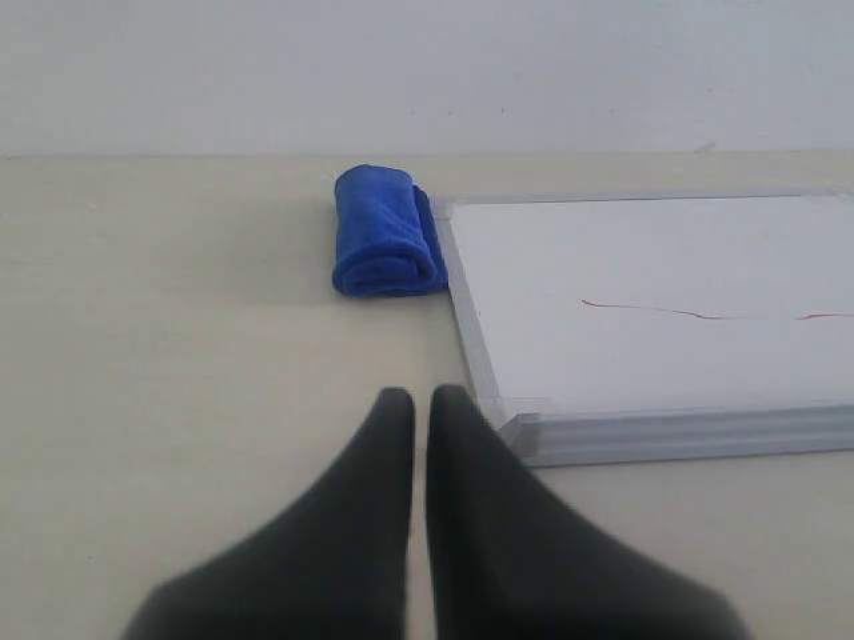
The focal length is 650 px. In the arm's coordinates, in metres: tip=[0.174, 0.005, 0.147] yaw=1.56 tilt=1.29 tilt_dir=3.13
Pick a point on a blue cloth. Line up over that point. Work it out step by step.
Blue cloth: pixel (387, 246)
Going straight down, the gripper lands: below the picture
Offset right in the picture ≈ -0.024 m
Offset up in the picture ≈ 0.297 m
Picture right, in the arm's axes = (cos(yaw), sin(yaw)) = (cos(1.56), sin(1.56)) = (0.011, 1.000)
Picture up, in the arm's axes = (-sin(yaw), cos(yaw)) = (-1.000, 0.011)
Move = offset right × picture right + offset up × picture up = -0.024 × (0.011, 1.000) + 0.297 × (-1.000, 0.011) = (-0.297, -0.021) m
New position = tip + move = (0.174, 0.005) + (-0.297, -0.021) = (-0.123, -0.016) m
Length of the move = √((-0.297)² + (-0.021)²) = 0.298 m
Already lined up (within 0.02 m)? 0.298 ≥ 0.02, so no
